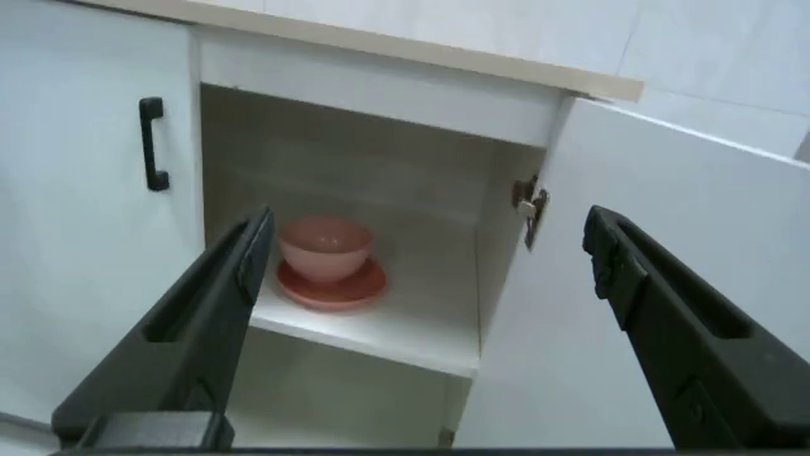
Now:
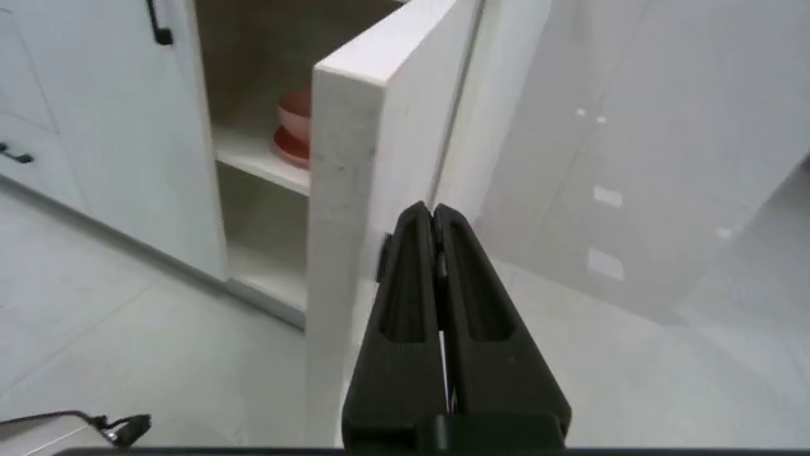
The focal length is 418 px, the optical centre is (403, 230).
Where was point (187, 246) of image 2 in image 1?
hidden
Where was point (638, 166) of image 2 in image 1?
hidden
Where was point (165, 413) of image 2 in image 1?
out of view
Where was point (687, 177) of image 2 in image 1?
hidden
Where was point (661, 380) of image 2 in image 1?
out of view
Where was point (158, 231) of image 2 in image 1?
hidden
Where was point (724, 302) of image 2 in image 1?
hidden
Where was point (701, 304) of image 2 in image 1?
hidden
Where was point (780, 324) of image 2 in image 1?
hidden
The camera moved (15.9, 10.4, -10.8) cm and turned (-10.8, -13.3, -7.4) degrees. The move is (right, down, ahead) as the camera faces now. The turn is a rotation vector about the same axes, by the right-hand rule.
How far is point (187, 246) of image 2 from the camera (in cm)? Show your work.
Match in image 1: hidden, so can't triangulate
Depth by eye ≈ 88.1 cm
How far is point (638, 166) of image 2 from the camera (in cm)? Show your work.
Match in image 1: hidden, so can't triangulate
Depth by eye ≈ 99.1 cm
